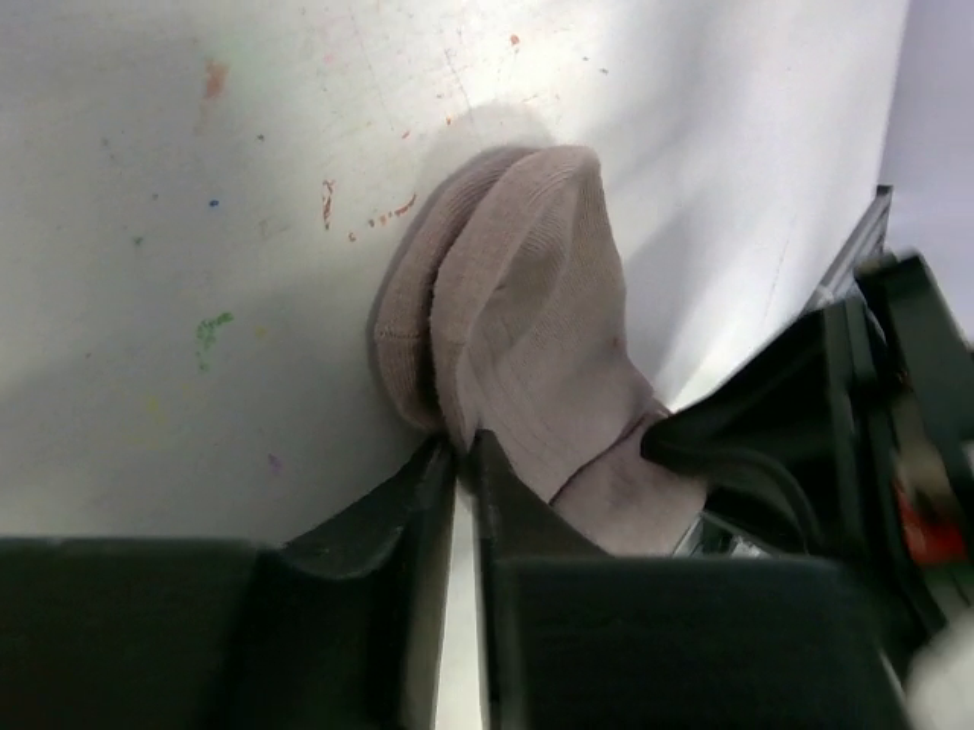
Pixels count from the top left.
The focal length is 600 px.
Question: Is the closest approach of the TCP's axis to the ribbed taupe fabric at (x=533, y=365) within 3cm?
Answer: yes

Question: How much farther forward along the tool axis is the ribbed taupe fabric at (x=533, y=365) than the fingertips? Answer in centimeters.
Answer: 2.5

